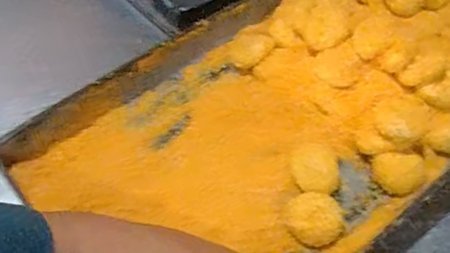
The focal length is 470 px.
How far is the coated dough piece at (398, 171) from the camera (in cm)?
57.6
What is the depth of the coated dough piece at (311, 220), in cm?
54.2
